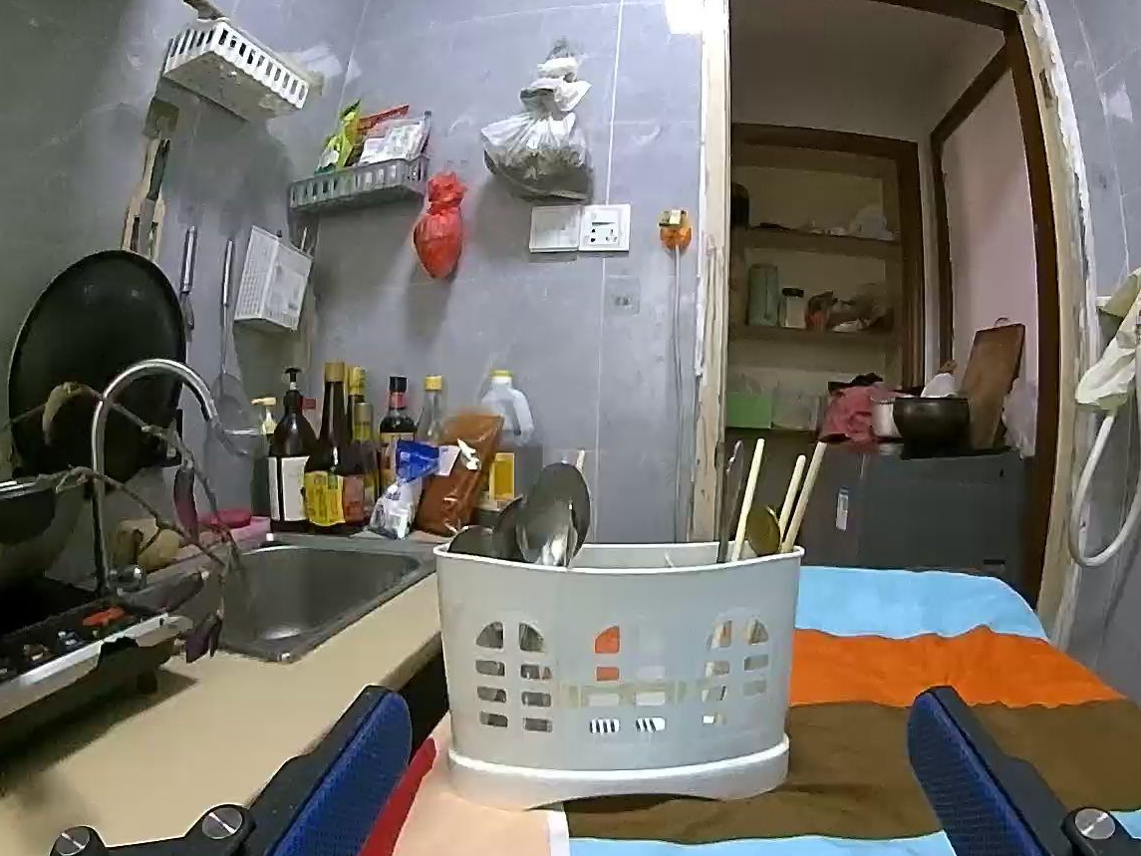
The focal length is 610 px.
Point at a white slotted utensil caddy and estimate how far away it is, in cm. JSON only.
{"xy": [635, 668], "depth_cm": 27.8}
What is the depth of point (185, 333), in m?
0.69
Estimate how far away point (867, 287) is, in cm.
220.5
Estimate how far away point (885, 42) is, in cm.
156.0
